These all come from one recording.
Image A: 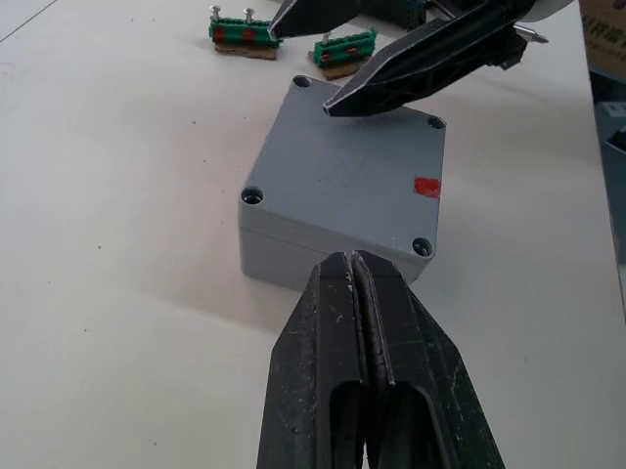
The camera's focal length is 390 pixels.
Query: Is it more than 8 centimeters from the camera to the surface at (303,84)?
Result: Yes
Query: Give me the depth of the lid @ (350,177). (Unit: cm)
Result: 14 centimeters
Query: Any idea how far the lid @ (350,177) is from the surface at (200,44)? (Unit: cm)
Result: 18 centimeters
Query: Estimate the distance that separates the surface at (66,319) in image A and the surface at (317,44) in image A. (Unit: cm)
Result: 21 centimeters
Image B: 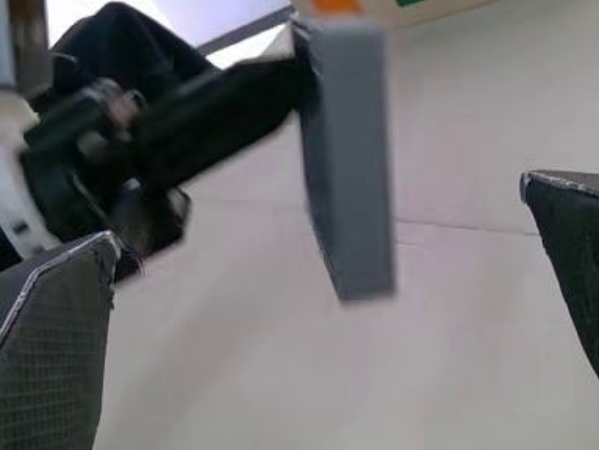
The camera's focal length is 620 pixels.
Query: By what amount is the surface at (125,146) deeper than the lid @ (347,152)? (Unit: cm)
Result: 3 centimeters
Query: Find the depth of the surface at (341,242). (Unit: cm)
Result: 16 centimeters
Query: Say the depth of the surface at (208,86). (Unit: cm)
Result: 19 centimeters
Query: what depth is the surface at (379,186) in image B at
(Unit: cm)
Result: 15 centimeters
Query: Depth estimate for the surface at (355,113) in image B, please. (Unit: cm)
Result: 15 centimeters
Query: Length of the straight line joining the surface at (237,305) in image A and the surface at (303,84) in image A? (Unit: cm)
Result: 10 centimeters
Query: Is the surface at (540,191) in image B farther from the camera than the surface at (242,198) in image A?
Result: No
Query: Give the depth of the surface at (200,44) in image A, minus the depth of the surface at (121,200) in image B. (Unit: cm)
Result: 7 centimeters
